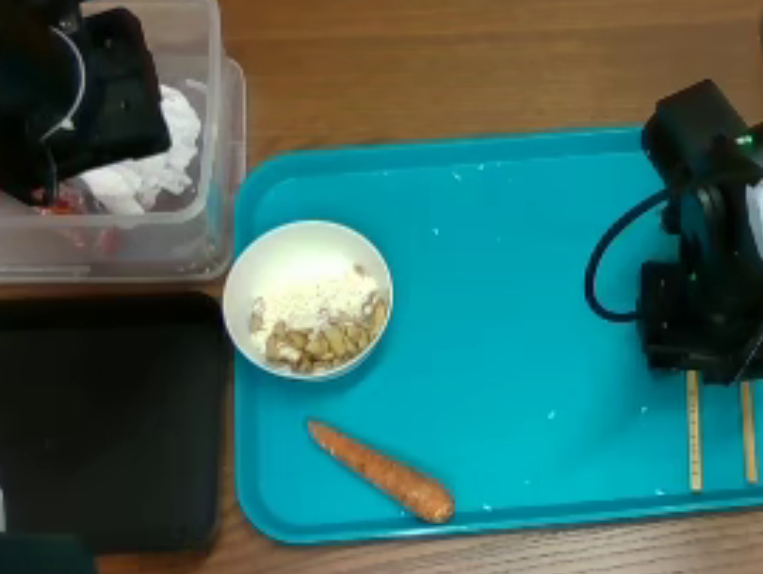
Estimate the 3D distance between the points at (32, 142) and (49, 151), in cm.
1.6
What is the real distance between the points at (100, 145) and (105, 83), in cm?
3.1
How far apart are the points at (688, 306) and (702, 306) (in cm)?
1.8
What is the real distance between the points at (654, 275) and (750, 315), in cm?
8.2
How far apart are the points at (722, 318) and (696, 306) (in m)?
0.019
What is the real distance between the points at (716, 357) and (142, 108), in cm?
39.2
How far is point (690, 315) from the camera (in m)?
0.820
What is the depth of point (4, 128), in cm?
58.9
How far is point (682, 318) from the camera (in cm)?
83.2
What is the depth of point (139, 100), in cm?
62.9
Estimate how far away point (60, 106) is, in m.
0.599
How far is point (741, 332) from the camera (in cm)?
81.2
